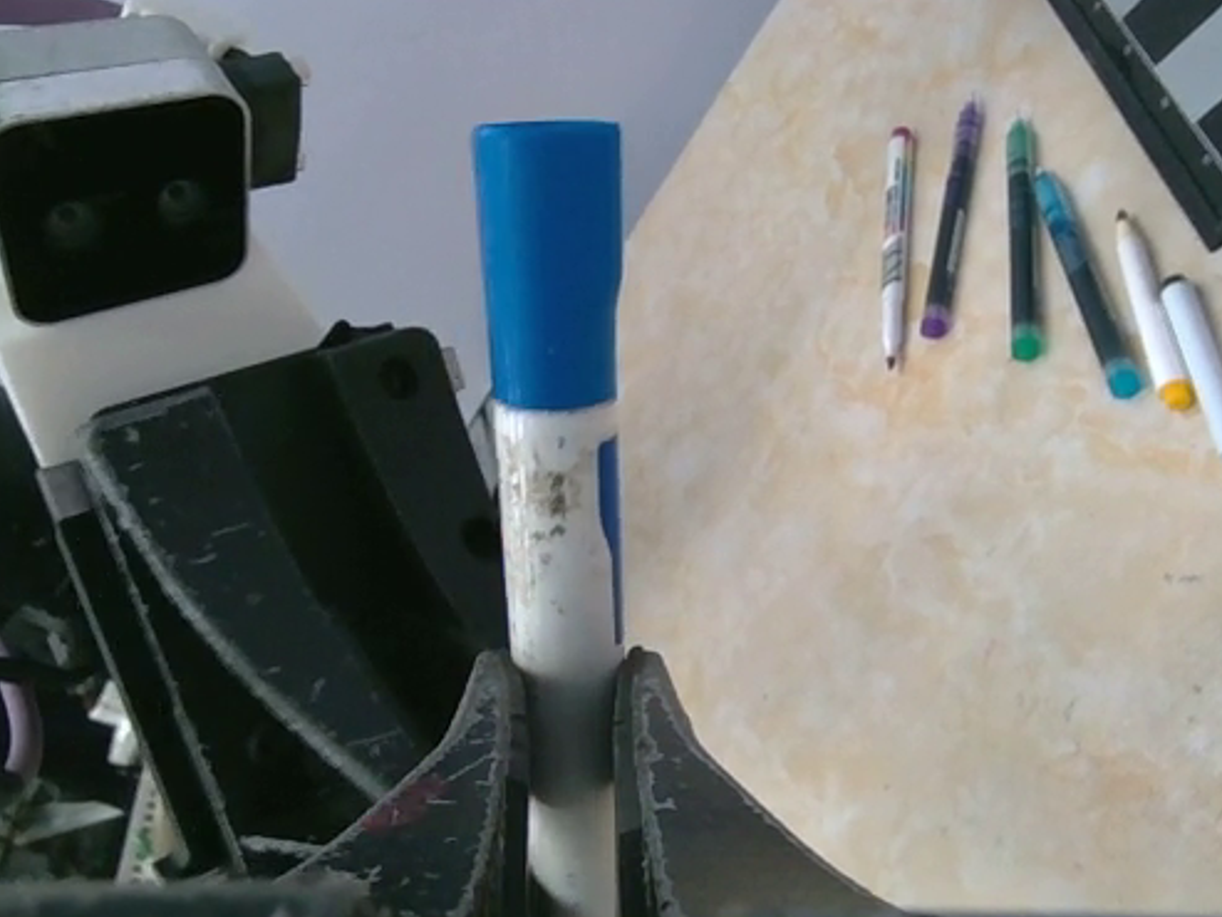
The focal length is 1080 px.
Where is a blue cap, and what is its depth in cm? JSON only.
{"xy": [546, 159], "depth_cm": 11.5}
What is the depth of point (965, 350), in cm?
42.6
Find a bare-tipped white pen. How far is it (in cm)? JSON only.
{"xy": [1181, 296], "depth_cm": 33.8}
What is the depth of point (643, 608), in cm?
56.2
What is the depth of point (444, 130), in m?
0.742
